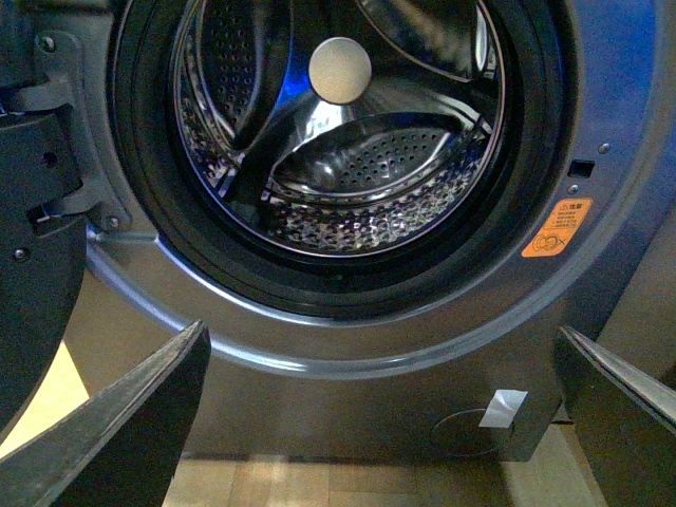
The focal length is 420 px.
### Depth estimate for the spot at pixel (58,325), please. Give it in m. Number only.
0.373

### Compare the depth of the spot at pixel (525,205) and the spot at pixel (314,490); which is closer to the camera?
spot at pixel (525,205)

### If you measured from the camera, how much farther would the spot at pixel (304,389) be than the spot at pixel (622,275)? Give it in m. Number only.
0.120

### Using depth, how far is the spot at pixel (58,325) from the spot at pixel (304,389)? Give it in m. Number only.
0.284

### The spot at pixel (466,429) or the spot at pixel (25,258): which one is nearer the camera?
spot at pixel (25,258)

### In three-dimensional space, how far apart are the spot at pixel (314,490) and the spot at pixel (525,205)? Give it in m. Number only.
0.498

